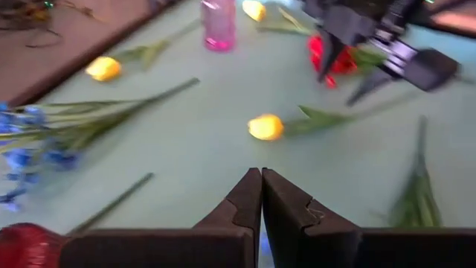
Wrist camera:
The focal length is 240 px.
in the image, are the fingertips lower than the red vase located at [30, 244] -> no
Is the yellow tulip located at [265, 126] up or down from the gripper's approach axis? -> down
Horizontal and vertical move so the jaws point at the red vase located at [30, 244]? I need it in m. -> 0.163 left, then 0.078 down
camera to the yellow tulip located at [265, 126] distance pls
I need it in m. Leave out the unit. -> 0.335
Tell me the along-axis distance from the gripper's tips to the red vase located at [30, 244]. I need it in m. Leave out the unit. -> 0.040
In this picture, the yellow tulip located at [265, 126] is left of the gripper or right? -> right
